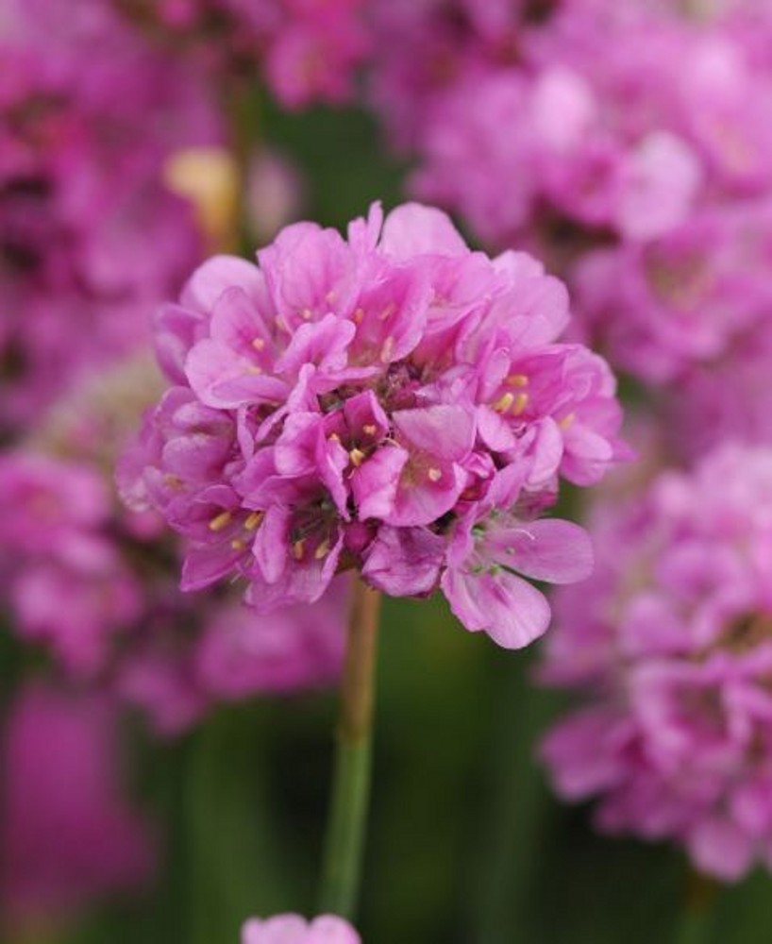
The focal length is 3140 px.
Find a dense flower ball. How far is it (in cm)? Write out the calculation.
Position in the image: (377, 420)
Endpoints: (169, 394), (622, 450)
Apparent span = sqrt((622 - 169)^2 + (450 - 394)^2) = 456 px
Actual span ≈ 2.3 cm
Depth = focal length * actual span / apparent span = 3140 * 2.3 / 456 = 15.8 cm
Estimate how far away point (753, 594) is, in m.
0.194
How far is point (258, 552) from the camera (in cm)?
15.5
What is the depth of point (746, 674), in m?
0.193
